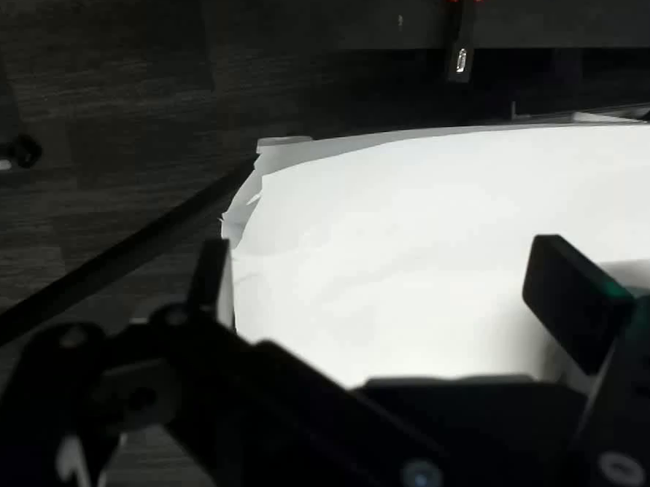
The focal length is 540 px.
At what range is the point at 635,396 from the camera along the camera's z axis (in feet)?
0.29

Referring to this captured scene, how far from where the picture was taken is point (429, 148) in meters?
0.43

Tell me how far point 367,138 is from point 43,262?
1338 mm

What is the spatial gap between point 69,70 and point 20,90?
14.7 centimetres

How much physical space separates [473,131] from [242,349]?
1.214 feet

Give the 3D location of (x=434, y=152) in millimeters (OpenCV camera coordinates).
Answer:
(87, -73, 432)

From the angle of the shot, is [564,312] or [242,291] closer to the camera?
[564,312]

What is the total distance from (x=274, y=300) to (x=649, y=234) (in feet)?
1.05

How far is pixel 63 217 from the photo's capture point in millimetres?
1424

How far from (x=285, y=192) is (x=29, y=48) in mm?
1172

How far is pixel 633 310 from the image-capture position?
0.408ft

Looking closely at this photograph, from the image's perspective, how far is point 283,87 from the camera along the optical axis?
126.3 cm

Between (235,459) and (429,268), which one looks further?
(429,268)

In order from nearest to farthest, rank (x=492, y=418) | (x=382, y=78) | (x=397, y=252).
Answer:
(x=492, y=418) < (x=397, y=252) < (x=382, y=78)

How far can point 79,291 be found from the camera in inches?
59.42

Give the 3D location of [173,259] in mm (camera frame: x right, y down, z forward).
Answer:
(-423, 44, 1472)

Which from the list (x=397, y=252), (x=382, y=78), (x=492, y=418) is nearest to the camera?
(x=492, y=418)

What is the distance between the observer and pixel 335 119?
4.187ft

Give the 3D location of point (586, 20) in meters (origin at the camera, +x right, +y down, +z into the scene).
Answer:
(0.204, -0.175, 0.428)

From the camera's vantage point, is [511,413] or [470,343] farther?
[470,343]

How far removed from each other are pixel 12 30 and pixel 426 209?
128.4cm

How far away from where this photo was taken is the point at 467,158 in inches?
17.11

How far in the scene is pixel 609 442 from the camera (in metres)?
0.07
